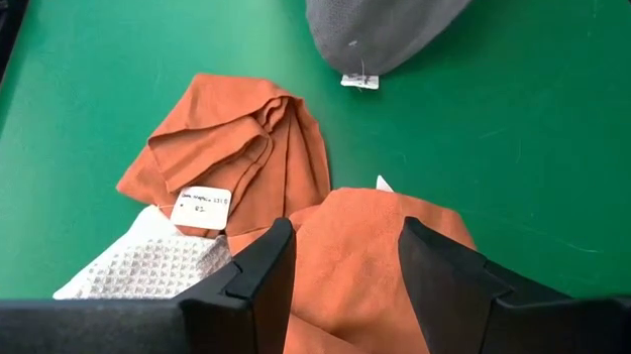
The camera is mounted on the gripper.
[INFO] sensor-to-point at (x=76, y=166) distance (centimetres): 33.9
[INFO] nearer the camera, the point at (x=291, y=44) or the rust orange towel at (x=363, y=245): rust orange towel at (x=363, y=245)
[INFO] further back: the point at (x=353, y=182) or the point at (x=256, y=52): point at (x=256, y=52)
